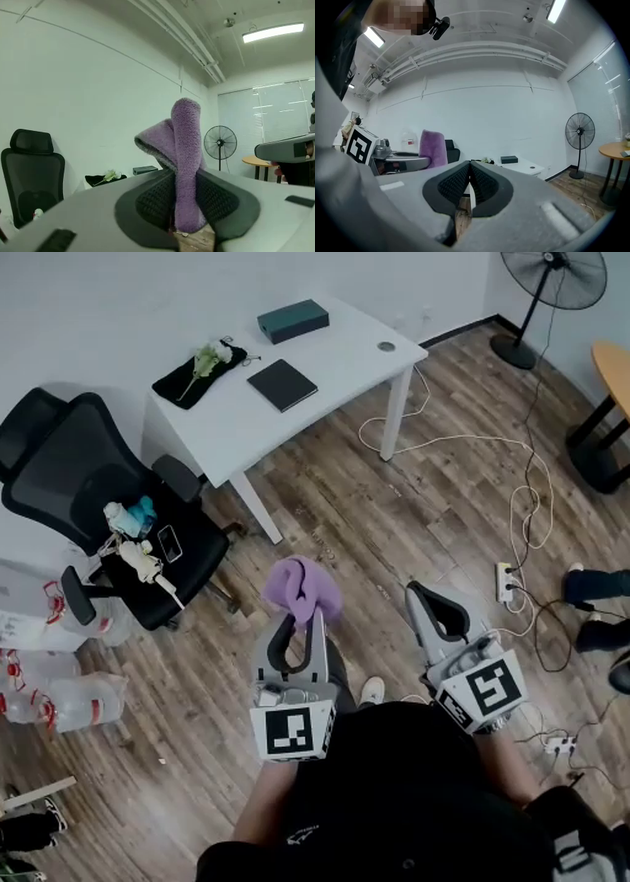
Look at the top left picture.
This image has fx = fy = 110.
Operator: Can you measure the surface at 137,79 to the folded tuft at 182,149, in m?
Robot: 1.37m
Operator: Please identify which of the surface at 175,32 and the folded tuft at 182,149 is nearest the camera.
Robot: The folded tuft at 182,149
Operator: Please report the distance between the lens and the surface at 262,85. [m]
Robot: 1.57m
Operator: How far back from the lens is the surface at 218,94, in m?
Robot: 2.43m
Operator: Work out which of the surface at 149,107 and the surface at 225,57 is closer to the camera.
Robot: The surface at 149,107
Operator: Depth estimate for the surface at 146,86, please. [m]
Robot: 1.39m
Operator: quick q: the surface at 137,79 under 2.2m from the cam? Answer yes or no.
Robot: Yes
